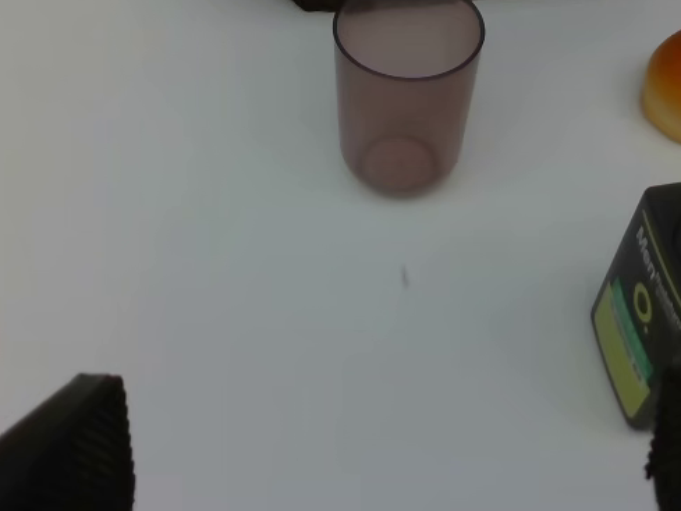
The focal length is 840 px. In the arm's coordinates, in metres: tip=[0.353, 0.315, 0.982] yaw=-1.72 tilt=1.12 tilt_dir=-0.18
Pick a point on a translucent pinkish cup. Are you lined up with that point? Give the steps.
Translucent pinkish cup: at (410, 81)
Going straight down, the gripper lands: below the picture
Error right in the picture ≈ 0.023 m
Error up in the picture ≈ 0.207 m
Picture right, in the arm's axes = (cos(yaw), sin(yaw)) = (cos(-1.72), sin(-1.72)) = (-0.149, -0.989)
Picture up, in the arm's axes = (-sin(yaw), cos(yaw)) = (0.989, -0.149)
Move = error right × picture right + error up × picture up = 0.023 × (-0.149, -0.989) + 0.207 × (0.989, -0.149) = (0.201, -0.054) m
Target = tip + move = (0.353, 0.315) + (0.201, -0.054) = (0.554, 0.261) m
Length of the move = √(0.201² + (-0.054)²) = 0.208 m
Lined up (within 0.02 m)? 0.208 ≥ 0.02, so no
